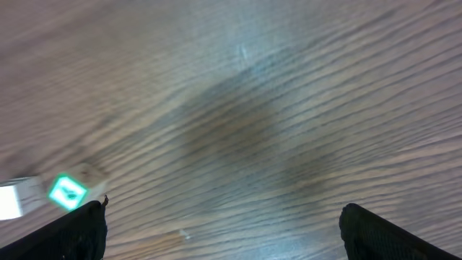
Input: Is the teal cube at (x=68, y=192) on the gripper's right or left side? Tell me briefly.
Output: Left, no doubt.
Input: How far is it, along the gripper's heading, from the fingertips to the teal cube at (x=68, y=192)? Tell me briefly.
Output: 9 cm forward.
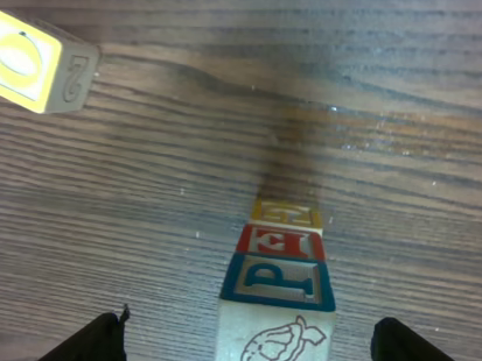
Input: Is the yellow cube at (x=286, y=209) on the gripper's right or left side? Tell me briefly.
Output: Right, no doubt.
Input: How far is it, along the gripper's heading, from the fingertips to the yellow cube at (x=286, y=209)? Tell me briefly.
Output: 8 cm forward.
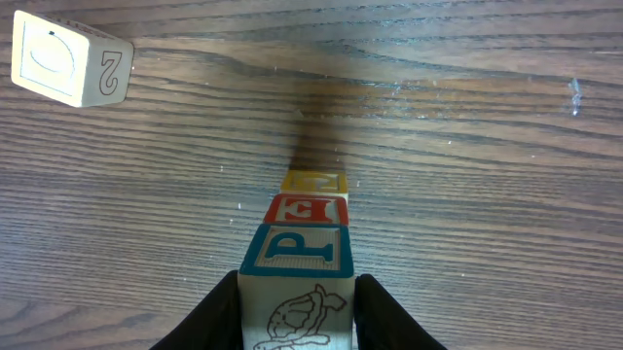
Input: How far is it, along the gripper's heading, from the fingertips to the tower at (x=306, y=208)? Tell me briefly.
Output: 3 cm forward.
